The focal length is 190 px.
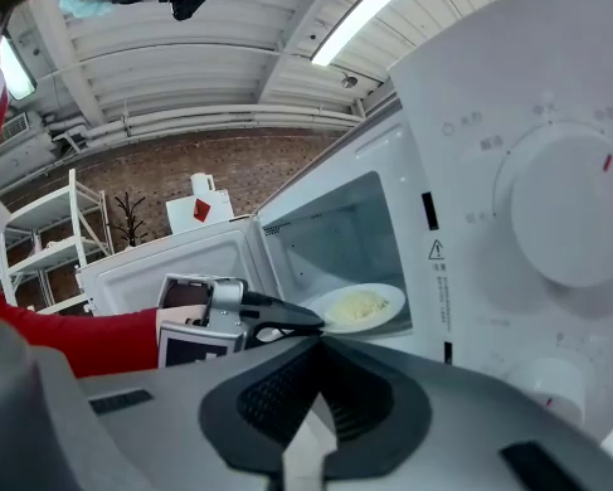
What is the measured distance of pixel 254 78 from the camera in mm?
1710

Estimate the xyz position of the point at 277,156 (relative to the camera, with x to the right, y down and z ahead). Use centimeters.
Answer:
(-38.6, -114.6, 234.4)

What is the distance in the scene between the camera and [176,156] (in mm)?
1789

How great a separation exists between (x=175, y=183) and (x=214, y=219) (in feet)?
2.928

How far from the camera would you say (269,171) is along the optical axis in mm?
2290

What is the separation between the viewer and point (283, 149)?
7.840 ft

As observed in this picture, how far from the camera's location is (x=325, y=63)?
4.350 ft

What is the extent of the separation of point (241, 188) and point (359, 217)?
199.4 centimetres

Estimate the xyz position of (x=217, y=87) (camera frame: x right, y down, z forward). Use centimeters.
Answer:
(-101.1, -171.7, 165.3)

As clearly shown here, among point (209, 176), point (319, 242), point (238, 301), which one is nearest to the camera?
point (238, 301)

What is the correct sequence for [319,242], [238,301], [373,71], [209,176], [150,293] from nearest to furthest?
[238,301] → [150,293] → [319,242] → [209,176] → [373,71]

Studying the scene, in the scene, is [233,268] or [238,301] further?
[233,268]

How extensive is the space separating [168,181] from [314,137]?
202.7 centimetres

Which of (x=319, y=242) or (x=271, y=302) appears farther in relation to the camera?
(x=319, y=242)

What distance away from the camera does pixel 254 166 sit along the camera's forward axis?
220.2 cm

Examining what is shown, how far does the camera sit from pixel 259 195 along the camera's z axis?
2.220m

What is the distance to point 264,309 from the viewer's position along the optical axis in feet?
0.616

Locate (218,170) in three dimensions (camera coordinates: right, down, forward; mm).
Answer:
(-1006, -841, 2004)

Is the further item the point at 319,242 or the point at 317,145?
the point at 317,145

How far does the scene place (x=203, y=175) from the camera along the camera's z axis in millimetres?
1517

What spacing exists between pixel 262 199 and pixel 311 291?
202.7cm

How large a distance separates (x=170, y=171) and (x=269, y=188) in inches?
44.92

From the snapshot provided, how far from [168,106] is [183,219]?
1.499 meters
